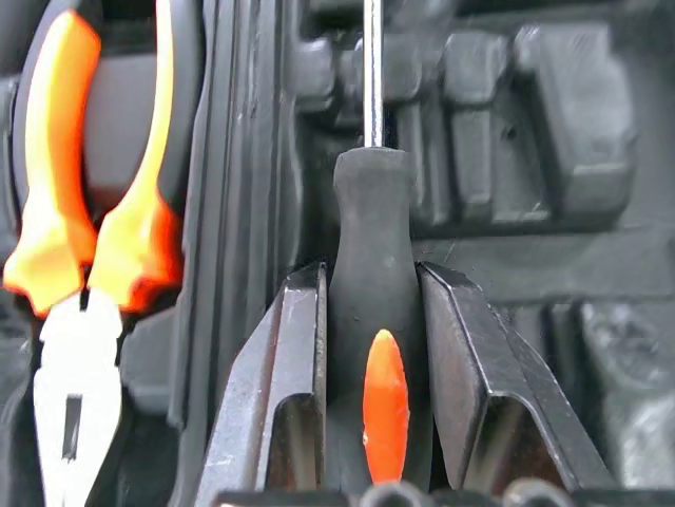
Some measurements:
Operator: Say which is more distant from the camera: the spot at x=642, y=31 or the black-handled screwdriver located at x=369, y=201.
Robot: spot at x=642, y=31
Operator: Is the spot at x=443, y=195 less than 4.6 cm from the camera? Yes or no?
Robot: No
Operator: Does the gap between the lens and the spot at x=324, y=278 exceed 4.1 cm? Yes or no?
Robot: Yes
